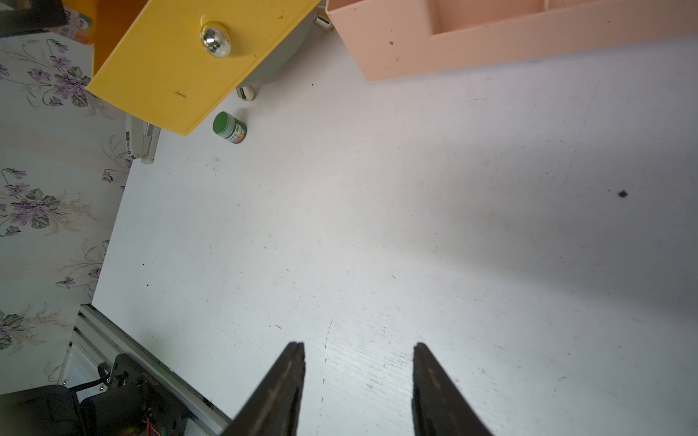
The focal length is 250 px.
### which direction should the robot hand go, and how much, to face the green-lidded paint can straight on
A rough figure will do.
0.18 m left / 0.04 m up.

### How far is the fingertip position from the yellow drawer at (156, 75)? A rough figure will do.
0.28 m.

### How much more must the gripper move forward for its fingers to be level with the green-lidded paint can? A rough figure will do.
0.30 m.

